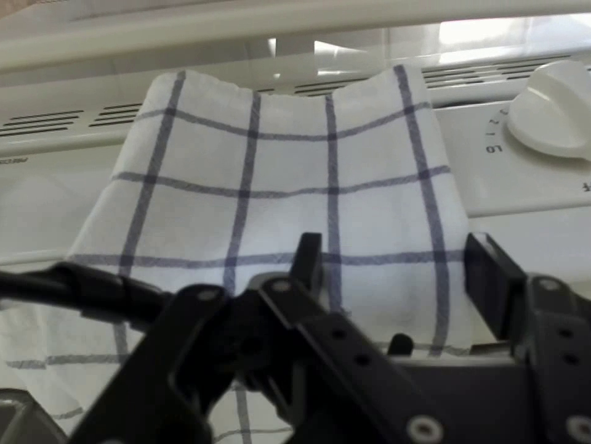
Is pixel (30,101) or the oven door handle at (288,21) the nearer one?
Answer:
the oven door handle at (288,21)
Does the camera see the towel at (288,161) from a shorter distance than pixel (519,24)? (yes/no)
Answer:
yes
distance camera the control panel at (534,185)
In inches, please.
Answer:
approx. 7.6 inches
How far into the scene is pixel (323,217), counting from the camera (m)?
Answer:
approx. 0.185 metres
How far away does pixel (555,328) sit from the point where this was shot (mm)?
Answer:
approx. 97 millimetres
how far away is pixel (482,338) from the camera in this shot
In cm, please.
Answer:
approx. 15.7 centimetres
